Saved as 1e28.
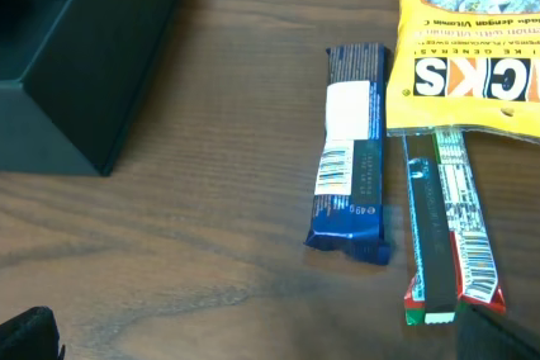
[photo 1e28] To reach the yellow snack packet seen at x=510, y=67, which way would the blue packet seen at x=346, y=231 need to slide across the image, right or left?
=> Right
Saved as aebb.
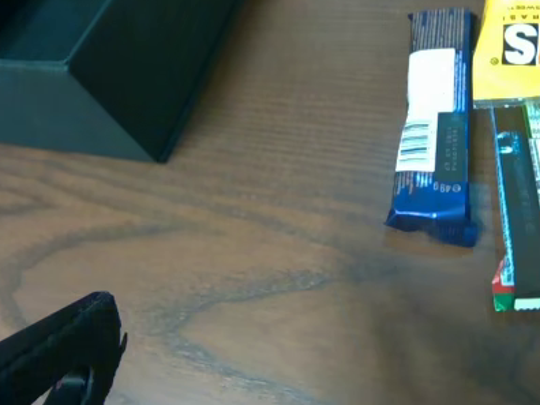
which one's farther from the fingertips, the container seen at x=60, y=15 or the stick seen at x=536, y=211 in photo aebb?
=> The container
